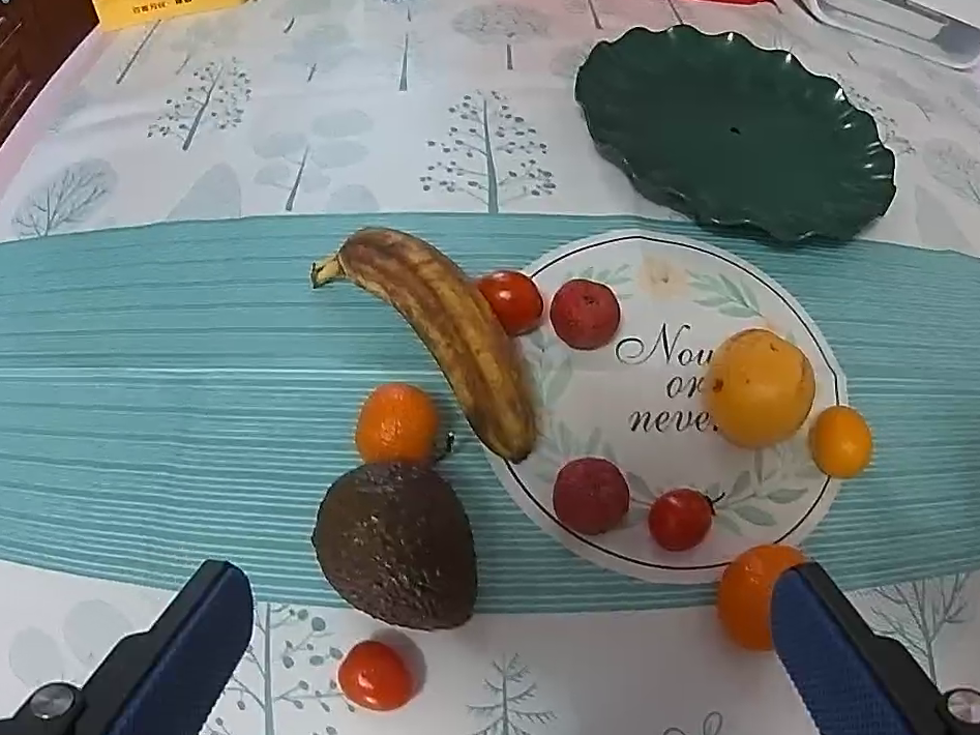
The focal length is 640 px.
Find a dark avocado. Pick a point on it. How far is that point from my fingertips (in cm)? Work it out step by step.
Where the fingertips would meet: at (502, 556), depth: about 13.1 cm
Dark avocado: at (394, 536), depth: about 21.8 cm
Ahead = object depth - fingertip depth = 21.8 - 13.1 = 8.7 cm
Right of the fingertips: about -3.8 cm
Down from the fingertips: about 1.7 cm
Total distance = sqrt(ahead^2 + right^2 + down^2) = sqrt(8.7^2 + (-3.8)^2 + 1.7^2) = 9.6 cm
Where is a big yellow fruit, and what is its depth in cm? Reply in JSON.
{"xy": [763, 386], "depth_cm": 26.4}
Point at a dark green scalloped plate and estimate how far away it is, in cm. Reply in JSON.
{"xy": [722, 129], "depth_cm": 41.2}
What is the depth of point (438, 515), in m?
0.23
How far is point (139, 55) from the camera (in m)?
0.48
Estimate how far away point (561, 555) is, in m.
0.27
